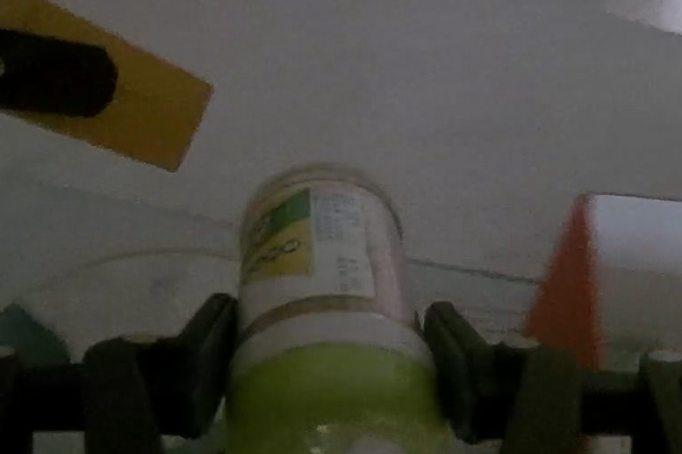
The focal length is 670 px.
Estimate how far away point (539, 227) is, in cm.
37.0
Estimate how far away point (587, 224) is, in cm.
23.1
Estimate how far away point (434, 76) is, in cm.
46.6
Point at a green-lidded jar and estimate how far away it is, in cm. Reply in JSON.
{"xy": [331, 380], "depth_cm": 10.6}
